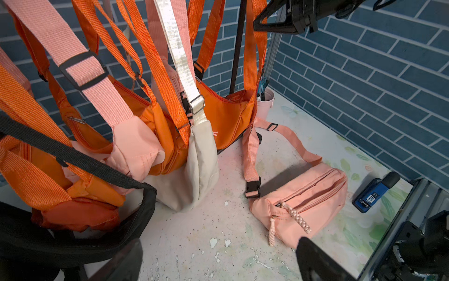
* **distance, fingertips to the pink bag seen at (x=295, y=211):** 12.4 inches.
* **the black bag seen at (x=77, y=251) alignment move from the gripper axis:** 8.7 inches left and 6.0 inches down.
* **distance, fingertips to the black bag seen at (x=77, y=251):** 11.2 inches.
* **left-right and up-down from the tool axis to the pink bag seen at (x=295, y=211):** 6.7 inches right and 7.2 inches down.
